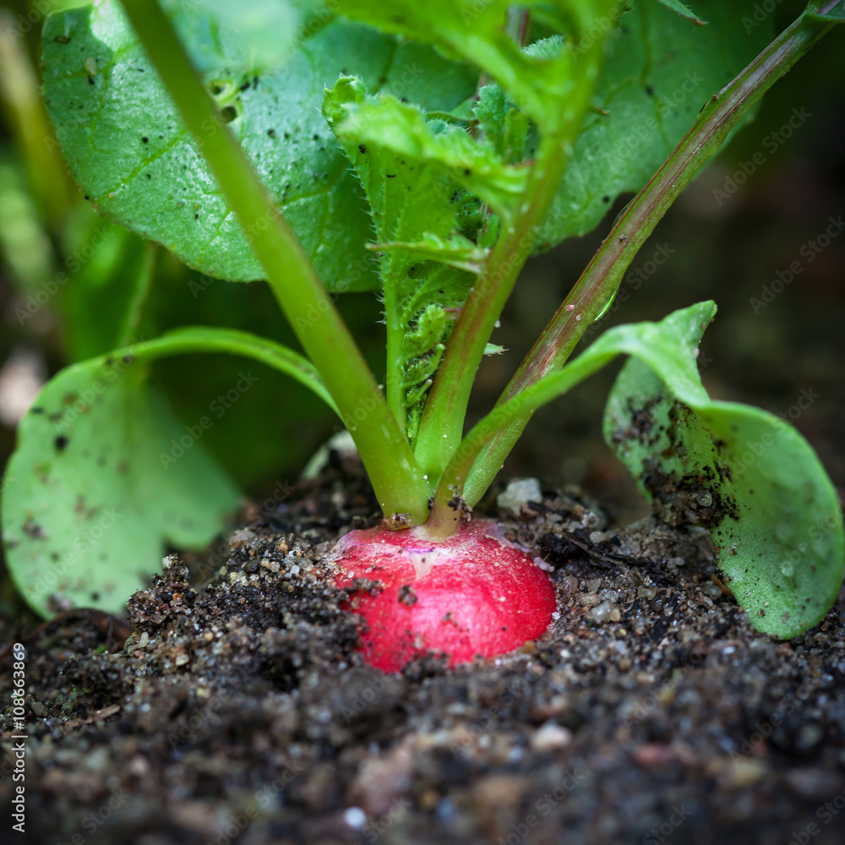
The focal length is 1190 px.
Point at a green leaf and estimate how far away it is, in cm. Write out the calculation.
Pixel: (419, 224)
Edge pixels: (409, 105), (411, 442)
Apparent size = sqrt((411 - 409)**2 + (442 - 105)**2) = 337 px
Actual size ~ 3.8 cm
Depth = focal length * actual size / apparent size = 1190 * 3.8 / 337 = 13.4 cm
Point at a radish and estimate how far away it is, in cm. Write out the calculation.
Pixel: (442, 594)
Edge pixels: (335, 584), (553, 602)
Apparent size = sqrt((553 - 335)**2 + (602 - 584)**2) = 219 px
Actual size ~ 2.4 cm
Depth = focal length * actual size / apparent size = 1190 * 2.4 / 219 = 13.0 cm
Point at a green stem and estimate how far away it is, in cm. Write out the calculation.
Pixel: (499, 275)
Edge pixels: (422, 468), (601, 42)
Apparent size = sqrt((601 - 422)**2 + (468 - 42)**2) = 462 px
Actual size ~ 5.1 cm
Depth = focal length * actual size / apparent size = 1190 * 5.1 / 462 = 13.1 cm
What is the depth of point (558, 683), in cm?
11.7
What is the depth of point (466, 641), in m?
0.125
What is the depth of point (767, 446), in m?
0.118
